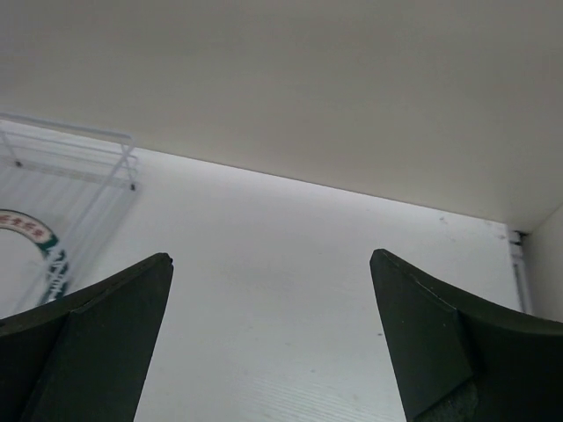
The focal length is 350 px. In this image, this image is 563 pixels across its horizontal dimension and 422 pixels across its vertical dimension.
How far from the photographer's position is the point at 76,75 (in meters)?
0.587

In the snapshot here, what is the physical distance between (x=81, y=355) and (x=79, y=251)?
532 mm

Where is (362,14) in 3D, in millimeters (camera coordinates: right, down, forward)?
(94, -234, 405)

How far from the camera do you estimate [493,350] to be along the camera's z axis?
63 millimetres

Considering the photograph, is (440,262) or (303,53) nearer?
(303,53)

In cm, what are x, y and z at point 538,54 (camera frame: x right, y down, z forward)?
(29.1, -18.1, 39.1)

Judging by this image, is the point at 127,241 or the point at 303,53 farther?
the point at 127,241

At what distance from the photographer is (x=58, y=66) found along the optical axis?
1.914ft

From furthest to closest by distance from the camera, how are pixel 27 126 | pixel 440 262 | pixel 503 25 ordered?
pixel 27 126
pixel 440 262
pixel 503 25

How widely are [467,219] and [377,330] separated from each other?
278mm

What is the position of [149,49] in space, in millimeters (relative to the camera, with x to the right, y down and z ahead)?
(-200, -245, 515)

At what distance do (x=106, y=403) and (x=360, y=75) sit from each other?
0.464 m

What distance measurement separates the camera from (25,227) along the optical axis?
454 millimetres

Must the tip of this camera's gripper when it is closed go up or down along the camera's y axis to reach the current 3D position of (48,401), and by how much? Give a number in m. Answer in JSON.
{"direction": "down", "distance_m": 0.020}

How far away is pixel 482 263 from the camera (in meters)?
0.558

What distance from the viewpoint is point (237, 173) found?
0.652 m

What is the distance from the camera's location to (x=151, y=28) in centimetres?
48.6

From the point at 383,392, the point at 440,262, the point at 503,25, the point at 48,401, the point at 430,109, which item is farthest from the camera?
the point at 440,262

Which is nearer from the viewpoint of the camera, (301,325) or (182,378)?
(182,378)

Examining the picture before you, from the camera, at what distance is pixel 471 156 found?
51.8 centimetres

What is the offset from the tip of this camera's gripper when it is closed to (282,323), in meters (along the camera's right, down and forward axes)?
(0.005, 0.133, 0.331)

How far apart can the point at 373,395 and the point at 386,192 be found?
0.334 m

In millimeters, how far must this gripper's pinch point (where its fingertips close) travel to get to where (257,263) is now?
396

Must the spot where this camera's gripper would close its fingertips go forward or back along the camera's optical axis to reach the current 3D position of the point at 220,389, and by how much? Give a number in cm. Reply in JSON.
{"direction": "forward", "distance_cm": 27.9}

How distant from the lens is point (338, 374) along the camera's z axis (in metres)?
0.443

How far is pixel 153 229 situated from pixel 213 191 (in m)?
0.123

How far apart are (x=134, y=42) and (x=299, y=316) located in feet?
1.536
